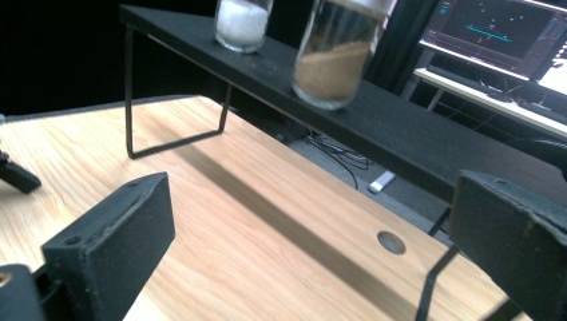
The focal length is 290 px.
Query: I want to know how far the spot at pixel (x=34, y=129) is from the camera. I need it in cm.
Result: Roughly 38.4 centimeters from the viewpoint.
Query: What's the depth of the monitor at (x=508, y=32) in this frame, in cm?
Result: Its depth is about 149.8 centimeters.
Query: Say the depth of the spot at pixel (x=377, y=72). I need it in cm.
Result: Depth: 200.8 centimeters.
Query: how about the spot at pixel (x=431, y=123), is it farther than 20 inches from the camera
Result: nope
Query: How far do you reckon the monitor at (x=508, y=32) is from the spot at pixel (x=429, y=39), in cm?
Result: That's roughly 37.0 centimeters.
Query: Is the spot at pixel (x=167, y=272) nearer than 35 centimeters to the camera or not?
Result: yep
